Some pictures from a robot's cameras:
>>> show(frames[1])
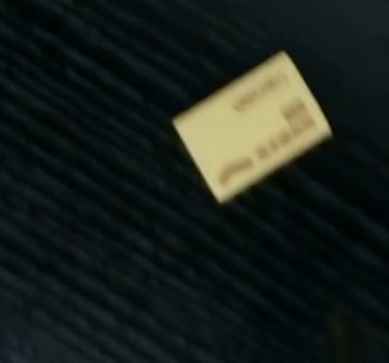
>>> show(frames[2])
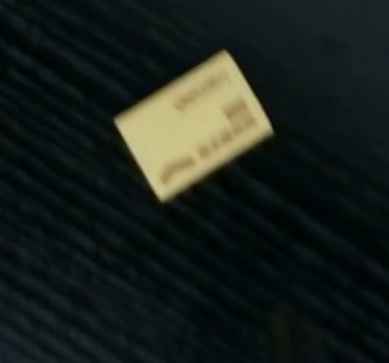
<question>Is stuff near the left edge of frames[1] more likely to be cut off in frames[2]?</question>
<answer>Yes</answer>
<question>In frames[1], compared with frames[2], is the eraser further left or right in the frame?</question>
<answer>Right</answer>
